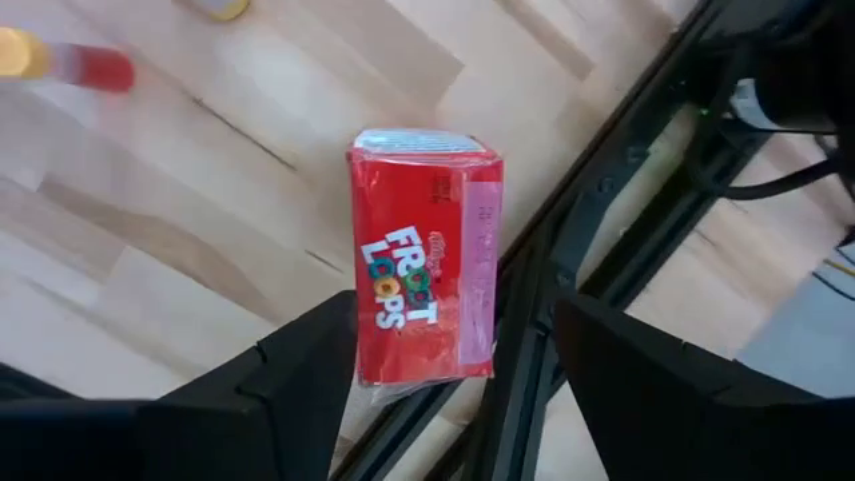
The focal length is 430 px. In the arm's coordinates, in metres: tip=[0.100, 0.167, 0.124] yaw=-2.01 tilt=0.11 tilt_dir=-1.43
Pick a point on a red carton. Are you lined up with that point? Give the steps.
Red carton: at (425, 173)
Where the gripper would land: (457, 293)
Gap right in the picture: about -0.009 m
Gap up in the picture: about 0.034 m
Picture right, in the arm's axes = (cos(yaw), sin(yaw)) = (cos(-2.01), sin(-2.01)) = (-0.425, -0.905)
Picture up, in the arm's axes = (-sin(yaw), cos(yaw)) = (0.905, -0.425)
Move = gap right * picture right + gap up * picture up = -0.009 * (-0.425, -0.905) + 0.034 * (0.905, -0.425) = (0.035, -0.006) m
New position = tip + move = (0.100, 0.167) + (0.035, -0.006) = (0.135, 0.161) m
Distance to move = sqrt(0.035^2 + (-0.006)^2) = 0.036 m
Lined up (within 0.02 m)? 0.036 >= 0.02, so no
